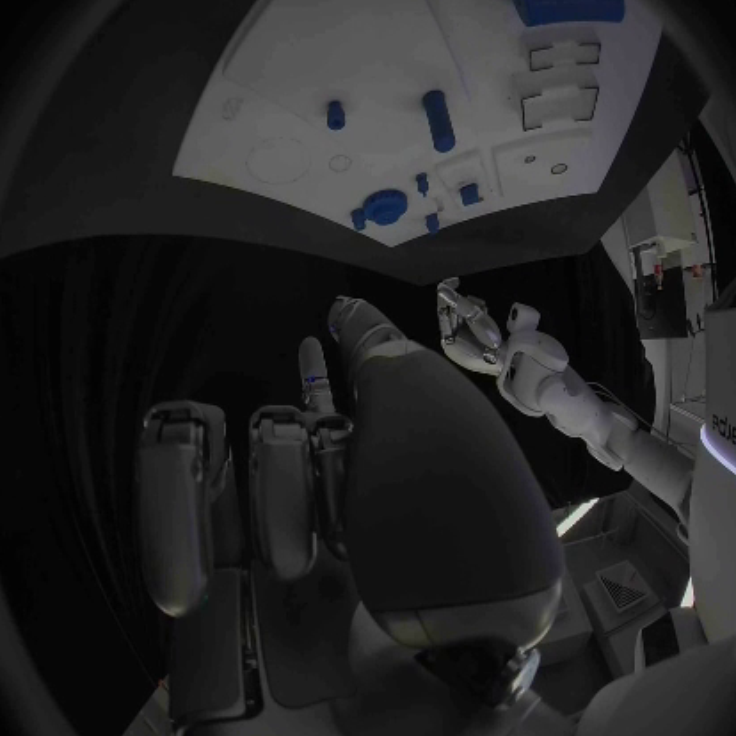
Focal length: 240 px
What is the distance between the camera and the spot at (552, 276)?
It's 93.6 centimeters away.

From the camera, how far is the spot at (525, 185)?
I'd estimate 25.0 centimeters.

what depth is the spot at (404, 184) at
I'd say 26.7 centimeters.

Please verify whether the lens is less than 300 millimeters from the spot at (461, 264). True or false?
False.

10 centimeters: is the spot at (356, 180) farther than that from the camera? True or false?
True.

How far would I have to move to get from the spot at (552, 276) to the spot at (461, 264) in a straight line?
It's about 68.8 centimeters.

